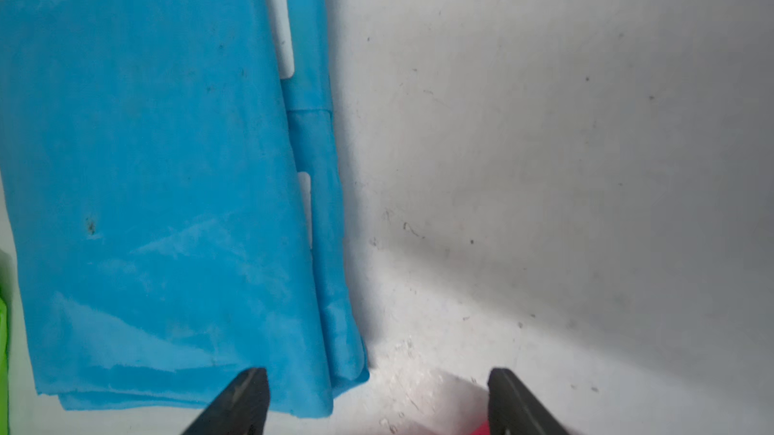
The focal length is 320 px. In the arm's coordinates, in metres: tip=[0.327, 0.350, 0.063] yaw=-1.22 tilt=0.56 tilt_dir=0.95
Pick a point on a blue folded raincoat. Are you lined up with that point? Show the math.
Blue folded raincoat: pixel (152, 162)
Spot straight below the gripper: (418, 329)
Offset right in the image: about -0.124 m
Offset up in the image: about 0.068 m
Image right, in the arm's axes = (cos(yaw), sin(yaw)) = (cos(-1.22), sin(-1.22)) = (0.344, -0.939)
Image up, in the arm's axes = (-sin(yaw), cos(yaw)) = (0.939, 0.344)
Move = offset right * image right + offset up * image up = -0.124 * (0.344, -0.939) + 0.068 * (0.939, 0.344) = (0.021, 0.140) m
New position = tip + move = (0.327, 0.350) + (0.021, 0.140) = (0.348, 0.490) m
Distance to move = sqrt(0.021^2 + 0.140^2) = 0.142 m
Lined up (within 0.02 m)? 0.142 >= 0.02, so no
